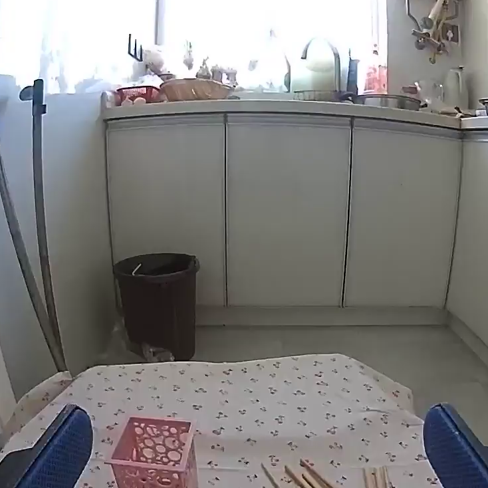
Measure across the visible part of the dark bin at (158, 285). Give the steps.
Actual size ~ 21.9 cm
Opposite edges: (121, 304), (195, 307)
Apparent size = sqrt((195 - 121)**2 + (307 - 304)**2) = 74 px
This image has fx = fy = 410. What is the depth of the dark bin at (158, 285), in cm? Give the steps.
Distance from the camera = focal length * actual size / apparent size = 410 * 21.9 / 74 = 121.3 cm
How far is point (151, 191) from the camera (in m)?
1.293
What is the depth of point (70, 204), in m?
1.024
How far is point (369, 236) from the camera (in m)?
1.352
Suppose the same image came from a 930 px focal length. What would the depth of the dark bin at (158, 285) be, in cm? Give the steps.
Distance from the camera = focal length * actual size / apparent size = 930 * 21.9 / 74 = 275.2 cm
